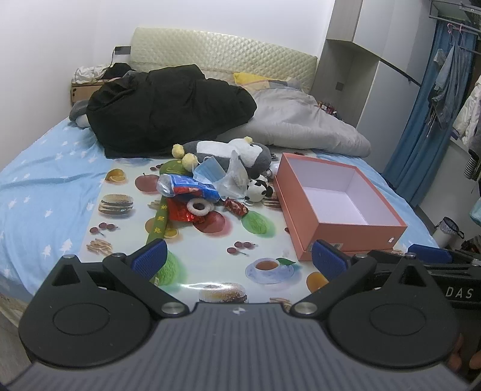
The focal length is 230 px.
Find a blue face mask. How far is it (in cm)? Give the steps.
Position in the image: (209, 173)
Endpoints: (200, 163), (215, 182)
Size in the image = sqrt((215 - 200)^2 + (182 - 163)^2) = 24 px
Actual size: about 6.9 cm
Distance = focal length * actual size / size in the image = 230 * 6.9 / 24 = 66.1 cm
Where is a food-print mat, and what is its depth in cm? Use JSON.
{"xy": [210, 250], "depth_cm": 48.1}
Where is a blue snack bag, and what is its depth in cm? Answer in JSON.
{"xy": [188, 186], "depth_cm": 52.1}
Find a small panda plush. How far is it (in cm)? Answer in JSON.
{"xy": [258, 190], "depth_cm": 63.0}
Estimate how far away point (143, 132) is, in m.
0.701
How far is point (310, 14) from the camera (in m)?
1.698
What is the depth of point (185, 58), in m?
1.782
